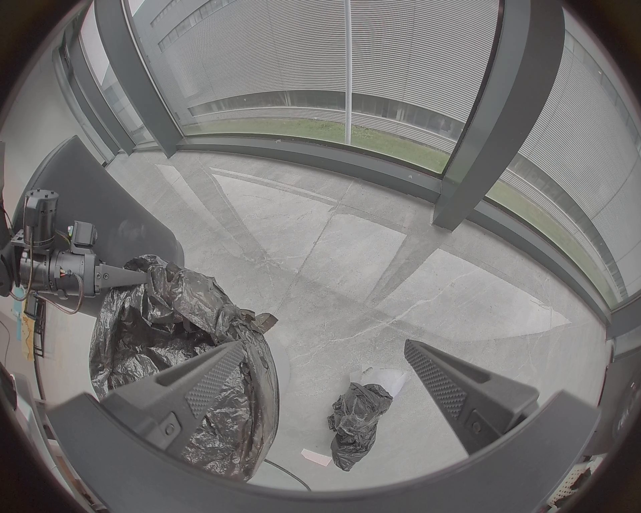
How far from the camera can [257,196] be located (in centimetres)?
51.9

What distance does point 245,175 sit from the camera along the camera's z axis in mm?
574

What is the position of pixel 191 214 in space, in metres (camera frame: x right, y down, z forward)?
(-0.452, -0.150, 0.514)

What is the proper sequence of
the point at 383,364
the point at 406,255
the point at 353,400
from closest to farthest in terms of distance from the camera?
the point at 353,400
the point at 383,364
the point at 406,255

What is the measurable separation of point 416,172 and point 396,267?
31.7 centimetres

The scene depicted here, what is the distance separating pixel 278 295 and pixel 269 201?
0.292 m

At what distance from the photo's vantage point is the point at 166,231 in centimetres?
38.9

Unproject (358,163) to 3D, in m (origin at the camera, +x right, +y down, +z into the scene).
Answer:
(0.118, -0.292, 0.491)

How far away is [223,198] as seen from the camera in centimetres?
52.9

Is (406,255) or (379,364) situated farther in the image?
(406,255)

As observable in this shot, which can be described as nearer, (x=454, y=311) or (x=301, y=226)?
(x=454, y=311)

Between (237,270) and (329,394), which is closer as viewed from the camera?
(329,394)

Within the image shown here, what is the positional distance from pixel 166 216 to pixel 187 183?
0.181 metres

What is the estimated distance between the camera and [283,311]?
36.2 centimetres

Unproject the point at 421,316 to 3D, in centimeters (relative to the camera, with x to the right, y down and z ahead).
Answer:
(22.0, 12.7, 33.2)

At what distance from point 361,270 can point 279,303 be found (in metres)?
0.197

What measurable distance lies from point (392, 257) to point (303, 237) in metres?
0.227

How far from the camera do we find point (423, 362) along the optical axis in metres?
0.070

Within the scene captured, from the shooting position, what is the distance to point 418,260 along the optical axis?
38.9 centimetres

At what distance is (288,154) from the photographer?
1.830 feet

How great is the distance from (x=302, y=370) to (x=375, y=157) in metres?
0.616

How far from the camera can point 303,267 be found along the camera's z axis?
40.3cm

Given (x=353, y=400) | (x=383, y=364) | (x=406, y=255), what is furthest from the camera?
(x=406, y=255)
